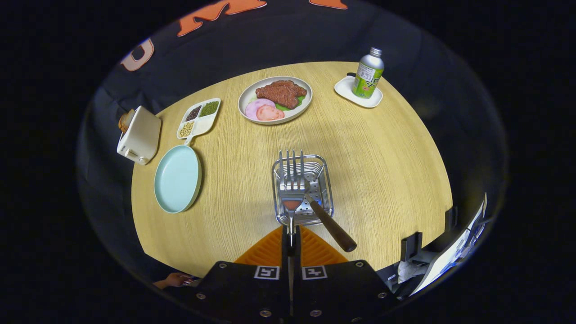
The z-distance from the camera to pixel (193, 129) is 36.6 cm.
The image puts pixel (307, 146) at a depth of 30.9 cm.
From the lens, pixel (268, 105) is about 34.0 cm away.
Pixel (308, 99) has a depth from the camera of 33.5 cm.
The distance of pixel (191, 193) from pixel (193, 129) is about 22.4 cm.
